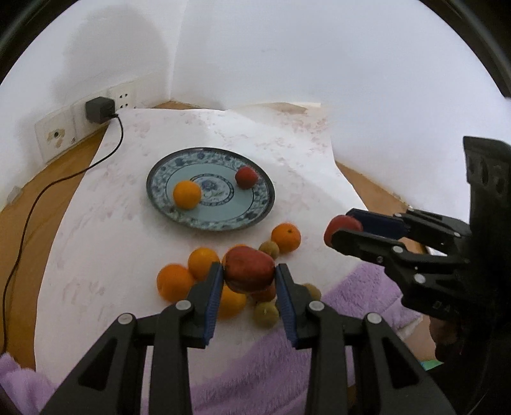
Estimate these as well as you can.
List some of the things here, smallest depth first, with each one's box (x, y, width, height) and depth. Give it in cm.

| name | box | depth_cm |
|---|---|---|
| orange fruit | [156, 263, 39, 40] | 14.7 |
| orange fruit | [217, 285, 30, 34] | 15.6 |
| small green fruit | [253, 302, 26, 26] | 15.7 |
| orange fruit | [188, 247, 32, 34] | 16.7 |
| small green fruit | [301, 283, 21, 18] | 17.9 |
| small green fruit | [259, 240, 21, 20] | 20.6 |
| orange fruit | [271, 223, 30, 30] | 21.6 |
| orange fruit | [173, 180, 29, 30] | 21.6 |
| blue patterned plate | [146, 147, 129, 84] | 25.3 |
| white wall socket | [108, 80, 28, 32] | 32.4 |

